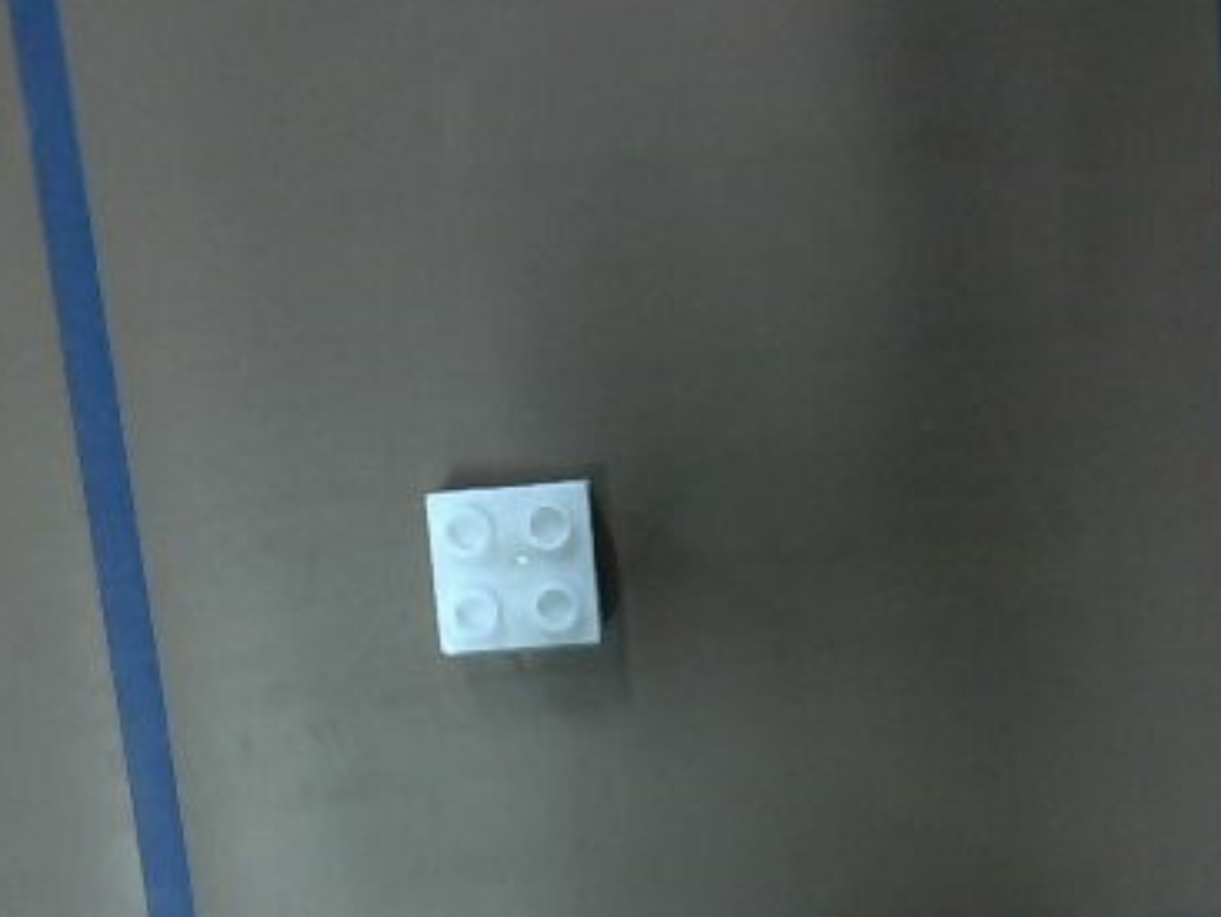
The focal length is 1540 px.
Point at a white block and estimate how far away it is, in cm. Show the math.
Position in the image: (512, 558)
Opposite edges: (507, 489), (521, 649)
Size in the image = √((521 − 507)² + (649 − 489)²) = 161 px
Real size ≈ 3.1 cm
Distance from the camera = focal length × real size ÷ size in the image = 1540 × 3.1 ÷ 161 = 29.7 cm
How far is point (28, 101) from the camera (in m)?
0.294
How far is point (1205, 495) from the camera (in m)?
0.297
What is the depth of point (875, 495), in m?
0.297
